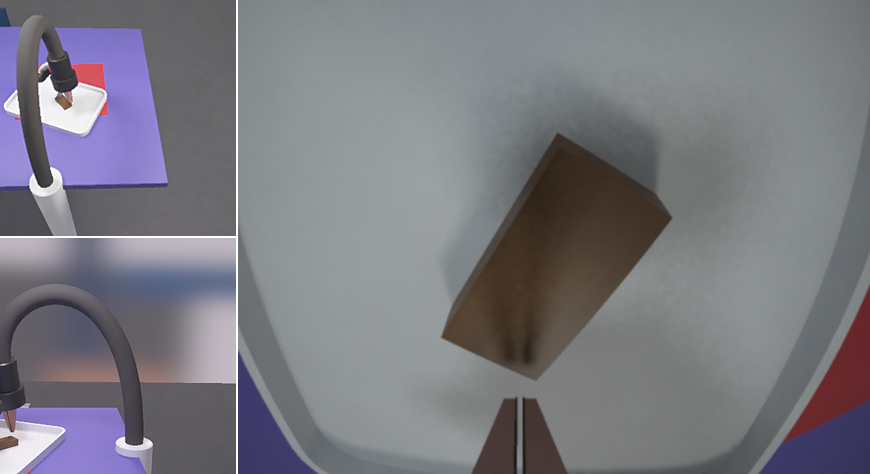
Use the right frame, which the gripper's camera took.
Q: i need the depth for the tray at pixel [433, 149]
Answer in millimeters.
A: Relative to the camera, the tray at pixel [433, 149] sits at a depth of 101 millimeters.
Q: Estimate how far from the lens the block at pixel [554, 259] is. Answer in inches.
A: In camera coordinates, the block at pixel [554, 259] has a depth of 3.8 inches.
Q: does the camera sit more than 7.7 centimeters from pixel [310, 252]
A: yes
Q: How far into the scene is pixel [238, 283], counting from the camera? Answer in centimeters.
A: Pixel [238, 283] sits 10.9 centimeters from the camera.
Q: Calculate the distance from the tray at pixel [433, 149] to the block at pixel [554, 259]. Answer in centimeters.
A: The 3D distance between the tray at pixel [433, 149] and the block at pixel [554, 259] comes to 4.3 centimeters.
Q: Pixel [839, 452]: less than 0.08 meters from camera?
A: no
